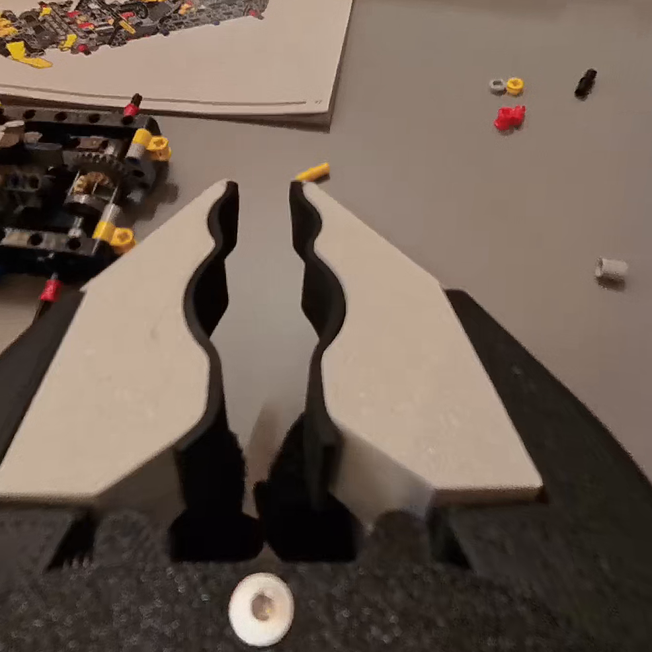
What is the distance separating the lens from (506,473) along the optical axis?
71 millimetres

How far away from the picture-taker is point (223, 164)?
239 millimetres

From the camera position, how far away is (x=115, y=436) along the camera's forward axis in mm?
71

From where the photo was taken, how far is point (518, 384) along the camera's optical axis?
0.083 m

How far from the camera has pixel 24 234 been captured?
19.3 cm

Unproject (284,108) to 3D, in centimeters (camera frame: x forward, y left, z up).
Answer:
(24.6, 2.1, 10.7)

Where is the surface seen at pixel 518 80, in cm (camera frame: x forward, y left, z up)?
(25.5, -9.2, 12.1)

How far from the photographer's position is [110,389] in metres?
0.076

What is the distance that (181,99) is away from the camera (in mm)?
254

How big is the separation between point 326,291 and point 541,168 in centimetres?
17.7

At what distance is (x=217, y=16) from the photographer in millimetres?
284

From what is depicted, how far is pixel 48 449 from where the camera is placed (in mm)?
68

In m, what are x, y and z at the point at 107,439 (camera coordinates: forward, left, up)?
(0.070, 0.029, -0.014)
